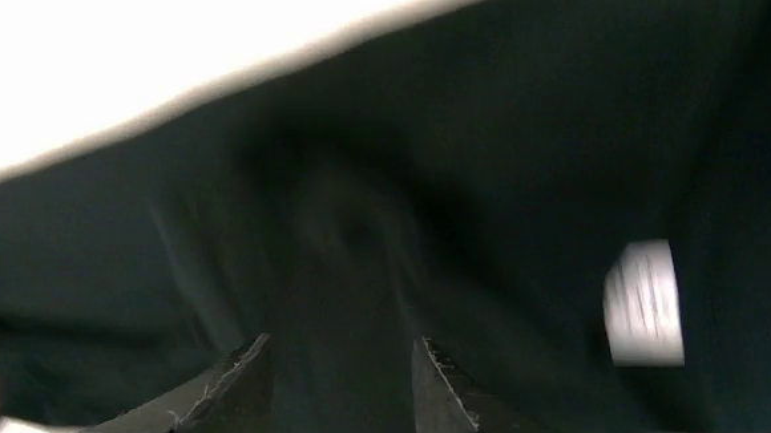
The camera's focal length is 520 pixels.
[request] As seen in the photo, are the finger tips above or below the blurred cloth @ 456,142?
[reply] below
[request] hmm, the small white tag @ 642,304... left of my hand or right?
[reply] right
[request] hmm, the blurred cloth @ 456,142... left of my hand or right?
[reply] right
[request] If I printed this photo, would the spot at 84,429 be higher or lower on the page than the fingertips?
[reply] lower
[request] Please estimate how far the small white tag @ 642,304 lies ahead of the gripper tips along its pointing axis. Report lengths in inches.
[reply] 1.1 inches
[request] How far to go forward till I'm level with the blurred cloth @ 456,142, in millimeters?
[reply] 75 millimeters
